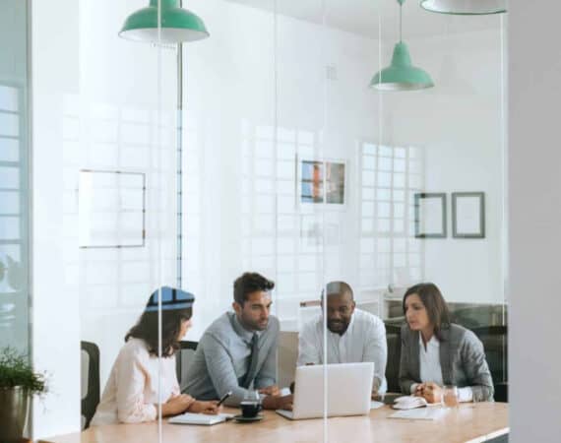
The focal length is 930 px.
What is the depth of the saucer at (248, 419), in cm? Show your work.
Edge pixels: (233, 418), (262, 418)
Real span ≈ 9.8 cm
Apparent span = 262 - 233 = 29 px
Distance = focal length · real span / apparent span = 930 · 9.8 / 29 = 314.3 cm
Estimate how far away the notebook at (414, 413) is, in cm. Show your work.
Edge pixels: (392, 413), (446, 413)
Real span ≈ 15.5 cm
Apparent span = 446 - 392 = 54 px
Distance = focal length · real span / apparent span = 930 · 15.5 / 54 = 266.9 cm
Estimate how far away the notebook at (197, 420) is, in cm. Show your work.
Edge pixels: (168, 418), (231, 418)
Real span ≈ 22.3 cm
Apparent span = 231 - 168 = 63 px
Distance = focal length · real span / apparent span = 930 · 22.3 / 63 = 329.2 cm
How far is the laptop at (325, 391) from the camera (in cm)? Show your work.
Edge pixels: (277, 411), (370, 405)
Real span ≈ 29.3 cm
Apparent span = √((370 - 277)² + (411 - 405)²) = 93 px
Distance = focal length · real span / apparent span = 930 · 29.3 / 93 = 293.0 cm
